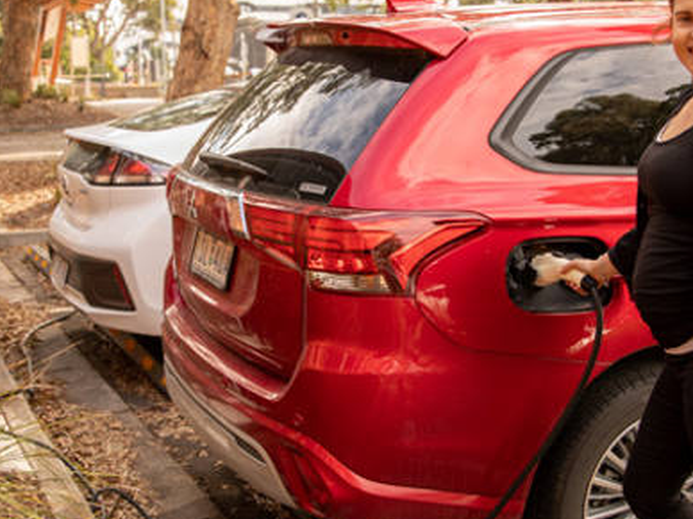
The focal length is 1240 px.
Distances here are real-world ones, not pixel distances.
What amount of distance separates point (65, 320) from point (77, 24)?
6729 centimetres

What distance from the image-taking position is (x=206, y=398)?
4141 mm

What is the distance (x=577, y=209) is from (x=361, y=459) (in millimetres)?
961

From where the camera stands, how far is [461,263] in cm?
345

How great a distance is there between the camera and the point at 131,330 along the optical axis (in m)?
6.49

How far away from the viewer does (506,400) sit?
11.6ft

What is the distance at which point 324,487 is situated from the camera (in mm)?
3558

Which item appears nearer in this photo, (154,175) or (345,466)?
(345,466)

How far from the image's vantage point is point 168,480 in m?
5.27

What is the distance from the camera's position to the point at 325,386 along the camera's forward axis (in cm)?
348

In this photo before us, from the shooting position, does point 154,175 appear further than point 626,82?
Yes

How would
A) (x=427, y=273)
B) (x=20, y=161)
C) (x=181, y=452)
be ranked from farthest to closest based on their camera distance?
(x=20, y=161)
(x=181, y=452)
(x=427, y=273)

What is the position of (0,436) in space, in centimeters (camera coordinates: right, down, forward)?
(-107, 55, 395)

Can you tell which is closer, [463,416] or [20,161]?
[463,416]

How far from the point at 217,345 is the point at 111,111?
23.9 m

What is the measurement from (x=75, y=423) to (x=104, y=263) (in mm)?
917

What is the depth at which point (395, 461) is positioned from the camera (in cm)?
352

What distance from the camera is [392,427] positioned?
3.48 meters

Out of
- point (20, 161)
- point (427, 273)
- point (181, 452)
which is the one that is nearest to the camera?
point (427, 273)

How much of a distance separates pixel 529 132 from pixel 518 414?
33.0 inches

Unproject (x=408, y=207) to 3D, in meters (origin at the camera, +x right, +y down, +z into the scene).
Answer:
(0.17, -0.14, 3.44)

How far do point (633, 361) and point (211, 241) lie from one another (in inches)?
56.5

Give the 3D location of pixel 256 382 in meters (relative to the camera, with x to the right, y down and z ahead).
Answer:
(-0.27, 0.38, 3.82)
